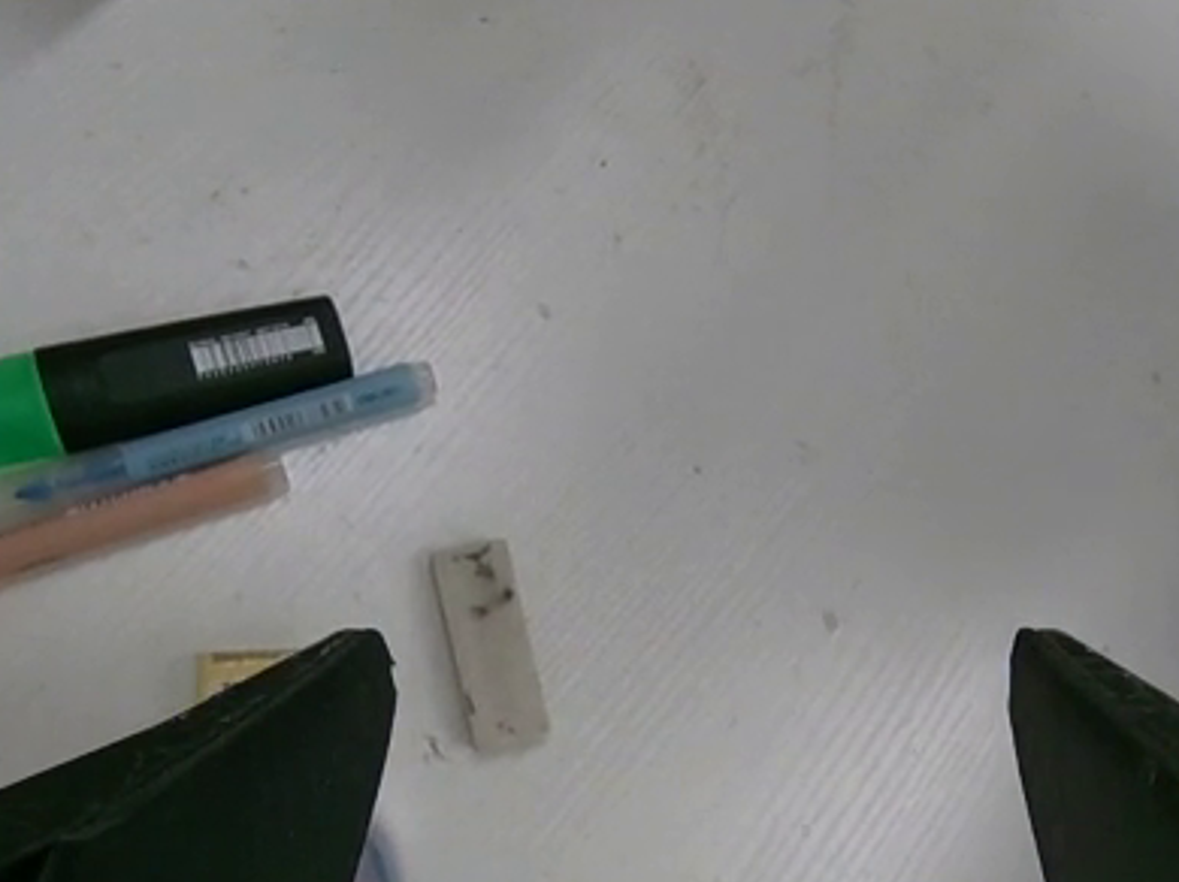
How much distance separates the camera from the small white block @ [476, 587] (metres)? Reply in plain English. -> The distance from the camera to the small white block @ [476, 587] is 0.316 metres.
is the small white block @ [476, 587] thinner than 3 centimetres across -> yes
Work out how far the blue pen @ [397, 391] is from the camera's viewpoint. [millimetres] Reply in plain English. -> The z-distance from the camera to the blue pen @ [397, 391] is 319 millimetres.
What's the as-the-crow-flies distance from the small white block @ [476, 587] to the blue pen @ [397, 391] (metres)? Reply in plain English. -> The estimated distance from the blue pen @ [397, 391] to the small white block @ [476, 587] is 0.057 metres.
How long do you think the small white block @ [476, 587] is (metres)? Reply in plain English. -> The length of the small white block @ [476, 587] is about 0.055 metres.
